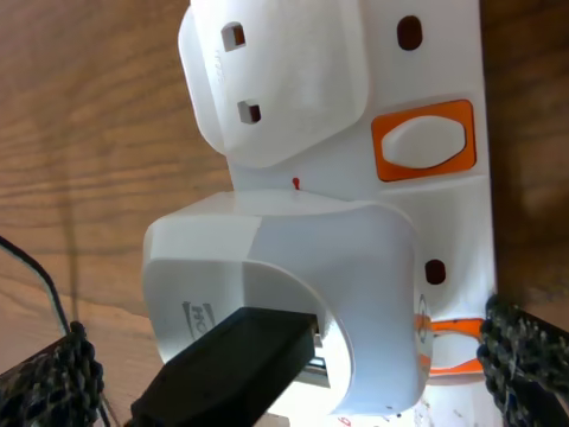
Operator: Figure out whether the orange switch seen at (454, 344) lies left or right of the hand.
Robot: Right.
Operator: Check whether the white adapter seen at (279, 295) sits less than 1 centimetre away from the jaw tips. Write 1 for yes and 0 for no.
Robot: 0
